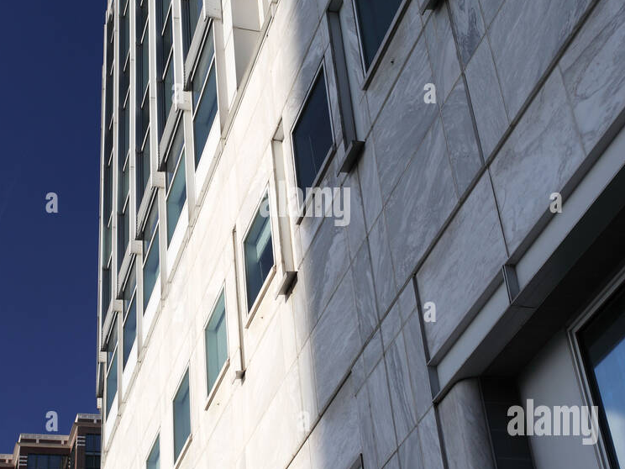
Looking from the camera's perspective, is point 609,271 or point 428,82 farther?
point 428,82

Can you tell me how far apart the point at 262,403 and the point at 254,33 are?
8333 millimetres

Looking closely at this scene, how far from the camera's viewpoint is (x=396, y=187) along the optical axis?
13.5 metres

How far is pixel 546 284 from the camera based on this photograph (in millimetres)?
10232

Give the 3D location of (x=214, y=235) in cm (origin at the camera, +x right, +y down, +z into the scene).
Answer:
(-206, 3, 2219)

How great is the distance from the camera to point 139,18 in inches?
1382

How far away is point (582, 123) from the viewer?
9.55 m

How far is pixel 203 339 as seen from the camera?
73.7 feet

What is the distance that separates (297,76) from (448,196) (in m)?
6.40

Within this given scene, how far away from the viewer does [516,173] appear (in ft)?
34.7

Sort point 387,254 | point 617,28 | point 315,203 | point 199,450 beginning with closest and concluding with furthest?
point 617,28, point 387,254, point 315,203, point 199,450

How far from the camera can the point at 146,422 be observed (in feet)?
91.7

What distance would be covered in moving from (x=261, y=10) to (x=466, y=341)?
11204 mm

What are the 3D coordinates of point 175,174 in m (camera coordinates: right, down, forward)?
(-3.51, -1.54, 27.08)

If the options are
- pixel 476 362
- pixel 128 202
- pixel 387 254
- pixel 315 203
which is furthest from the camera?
pixel 128 202

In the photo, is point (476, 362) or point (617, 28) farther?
point (476, 362)

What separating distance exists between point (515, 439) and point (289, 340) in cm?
622

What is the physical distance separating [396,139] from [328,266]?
267 centimetres

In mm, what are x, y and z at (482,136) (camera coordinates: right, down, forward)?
(1822, -1048, 11311)

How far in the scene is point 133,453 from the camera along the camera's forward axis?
2931cm

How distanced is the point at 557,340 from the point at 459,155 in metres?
2.36

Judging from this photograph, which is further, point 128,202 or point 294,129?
point 128,202

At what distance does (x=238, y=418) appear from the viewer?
1915cm
